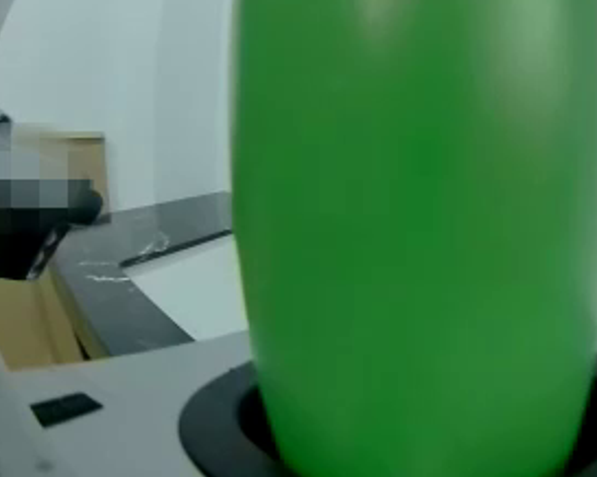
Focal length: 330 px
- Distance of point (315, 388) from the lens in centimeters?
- 5.6 centimetres.
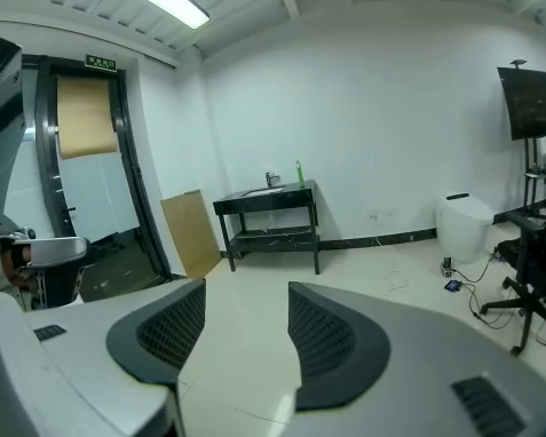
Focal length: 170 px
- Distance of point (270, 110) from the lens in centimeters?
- 167.1 centimetres.
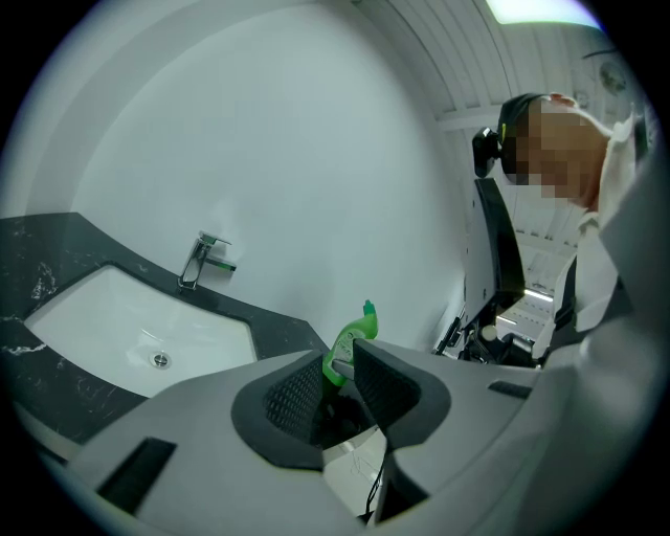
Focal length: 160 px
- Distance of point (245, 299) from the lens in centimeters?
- 53.2 centimetres.
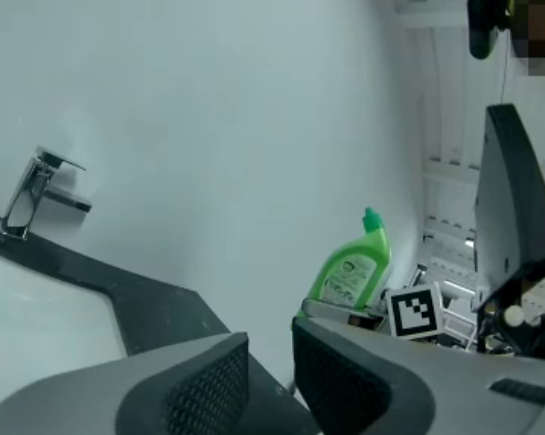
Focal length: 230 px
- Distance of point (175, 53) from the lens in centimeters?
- 43.6 centimetres.
